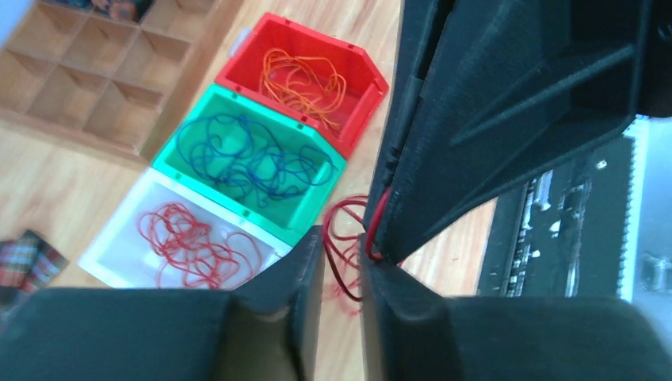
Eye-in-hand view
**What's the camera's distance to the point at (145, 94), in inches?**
18.2

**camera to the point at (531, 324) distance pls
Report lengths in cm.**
3.3

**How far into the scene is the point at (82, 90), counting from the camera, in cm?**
49.3

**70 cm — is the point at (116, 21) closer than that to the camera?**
yep

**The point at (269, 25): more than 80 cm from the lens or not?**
nope

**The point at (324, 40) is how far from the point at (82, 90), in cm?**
36.8

